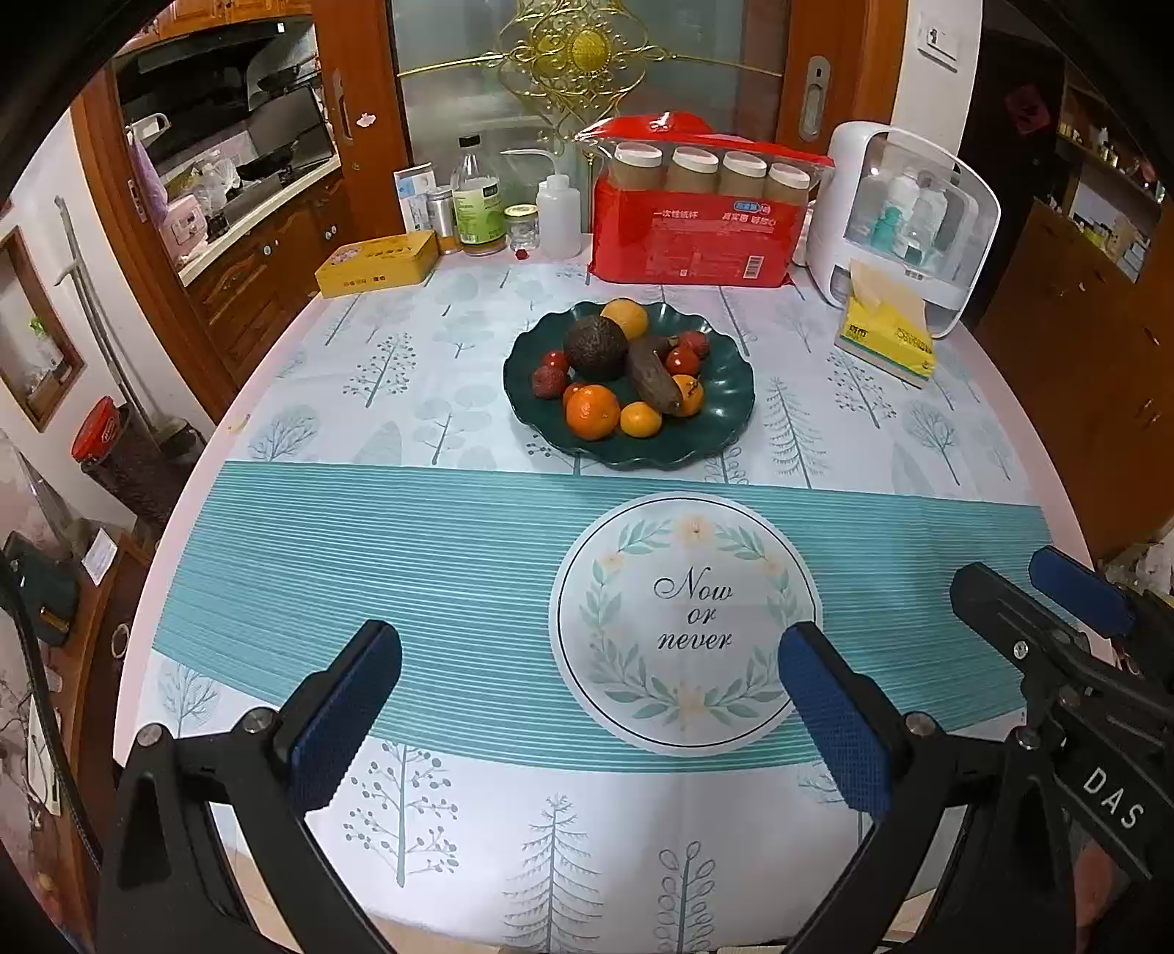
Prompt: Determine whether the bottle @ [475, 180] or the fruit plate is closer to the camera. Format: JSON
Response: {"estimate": "fruit plate"}

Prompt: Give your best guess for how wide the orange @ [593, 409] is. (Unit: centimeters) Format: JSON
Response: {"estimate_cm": 4}

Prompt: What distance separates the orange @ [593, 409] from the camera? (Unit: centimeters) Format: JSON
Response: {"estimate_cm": 36}

